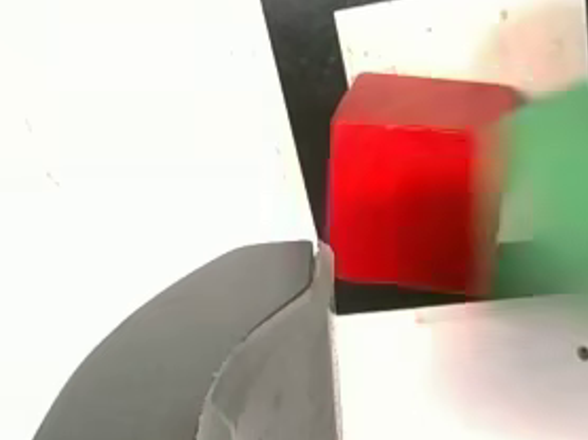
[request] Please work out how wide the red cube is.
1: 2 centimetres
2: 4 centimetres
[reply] 2
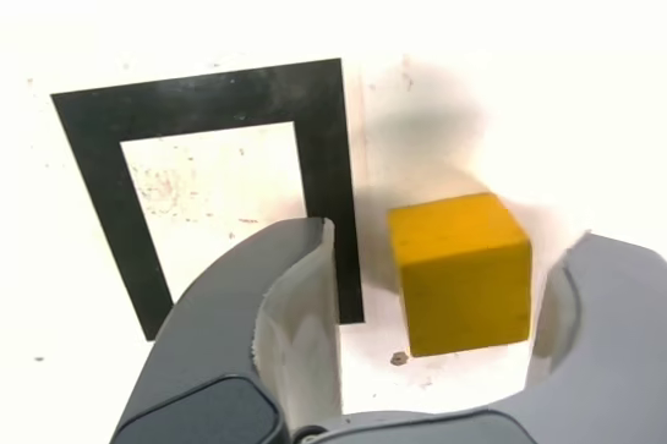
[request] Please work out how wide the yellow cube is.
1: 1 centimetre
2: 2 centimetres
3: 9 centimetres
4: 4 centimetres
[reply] 4
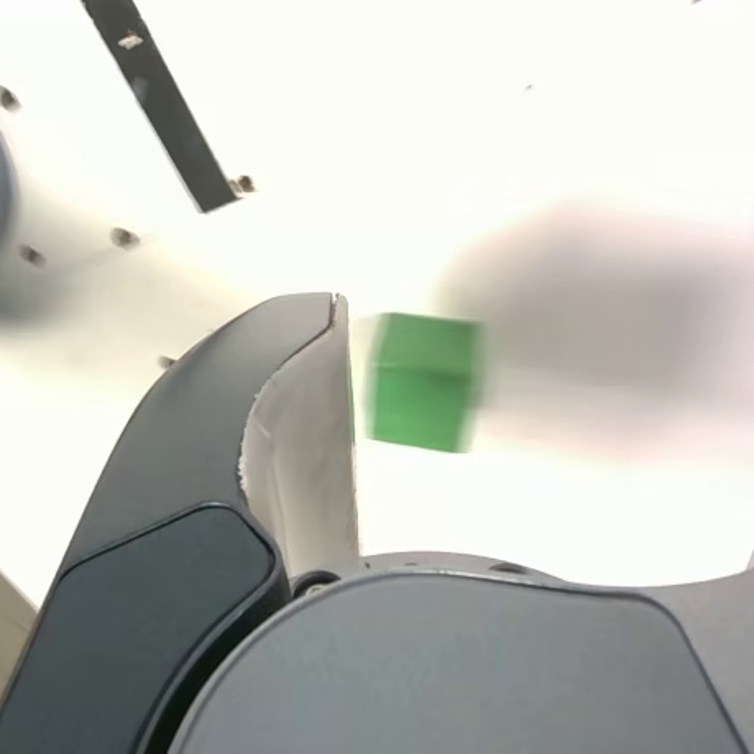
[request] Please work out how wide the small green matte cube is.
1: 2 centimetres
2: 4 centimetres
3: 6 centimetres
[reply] 2
